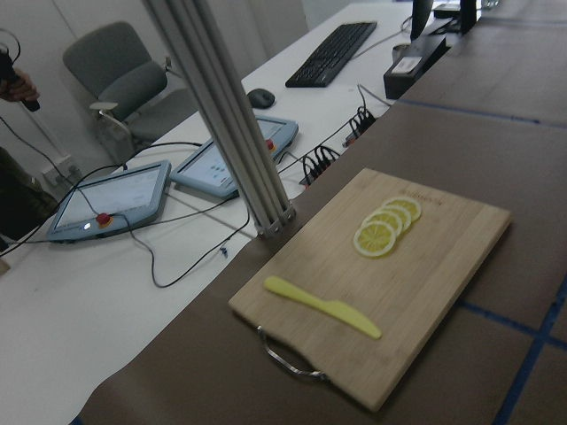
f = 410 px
Estimate how far from the lens pixel (235,81) is.
=> 47.2 cm
I'd like the distance from the camera to pixel (218,307).
=> 52.9 cm
90 cm: is pixel (477,86) farther than that from the camera?
=> no
